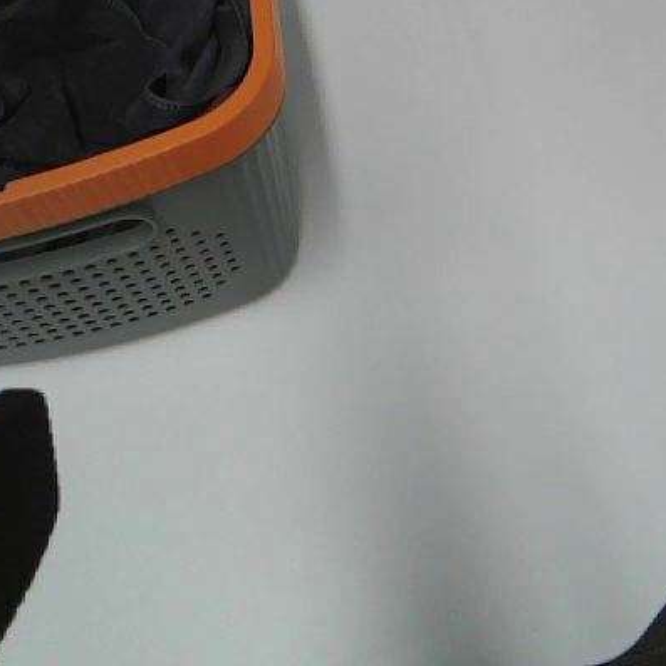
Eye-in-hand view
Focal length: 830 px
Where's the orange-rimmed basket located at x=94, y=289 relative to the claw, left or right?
Left, no doubt.
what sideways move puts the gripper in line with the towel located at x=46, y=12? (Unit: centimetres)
18.6cm left.
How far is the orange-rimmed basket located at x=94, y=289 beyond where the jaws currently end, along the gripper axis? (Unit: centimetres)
Close to 27.7cm.
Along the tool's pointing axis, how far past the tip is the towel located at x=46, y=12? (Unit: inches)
The towel located at x=46, y=12: 15.6in.
